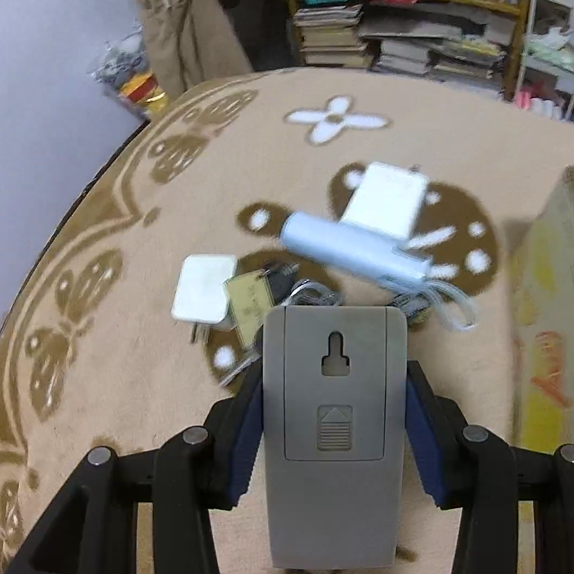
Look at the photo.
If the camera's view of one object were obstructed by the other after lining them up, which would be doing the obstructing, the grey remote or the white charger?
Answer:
The grey remote
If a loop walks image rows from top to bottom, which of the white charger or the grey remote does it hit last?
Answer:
The grey remote
